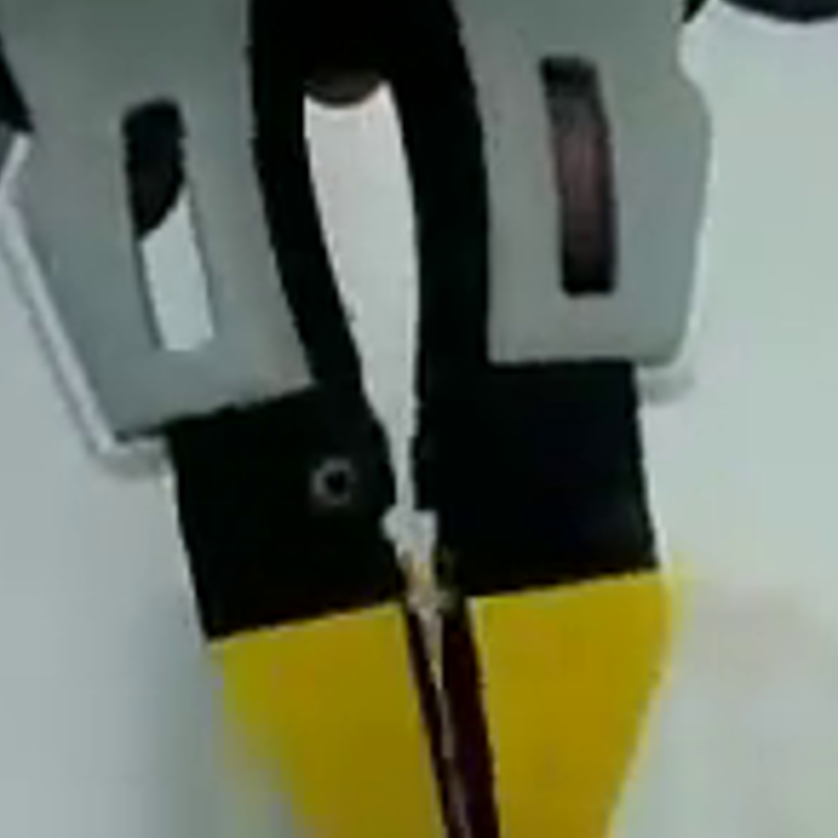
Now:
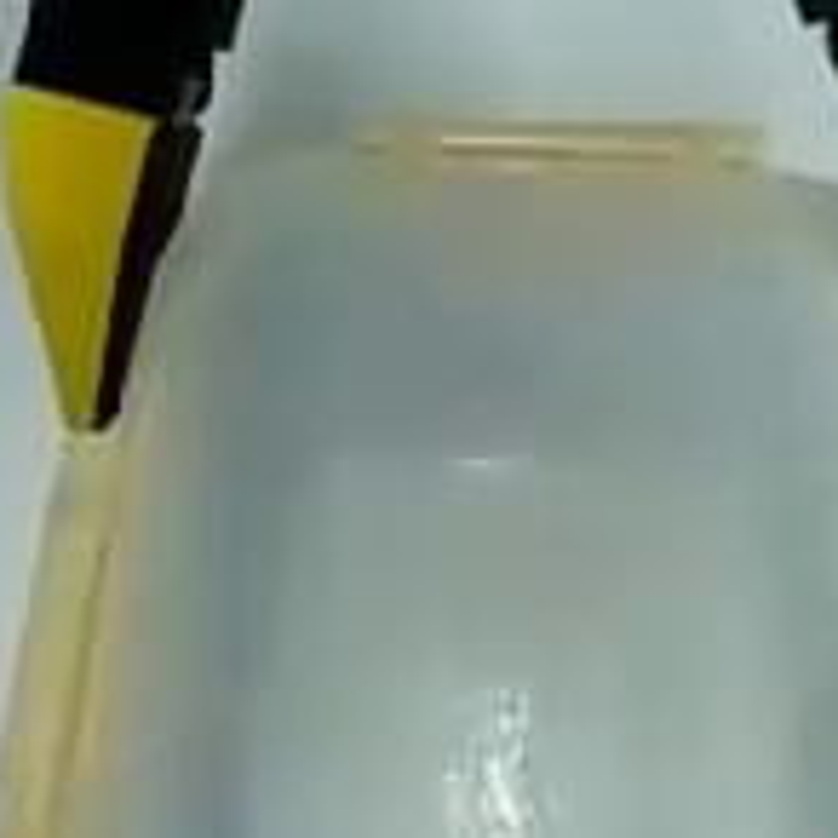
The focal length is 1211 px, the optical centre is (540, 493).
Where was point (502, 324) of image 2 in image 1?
hidden
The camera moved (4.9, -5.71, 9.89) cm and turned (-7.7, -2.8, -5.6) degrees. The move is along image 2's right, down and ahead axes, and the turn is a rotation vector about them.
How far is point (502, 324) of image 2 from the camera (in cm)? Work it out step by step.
Same point in image 1: hidden, so can't triangulate
Depth by eye ≈ 20.3 cm
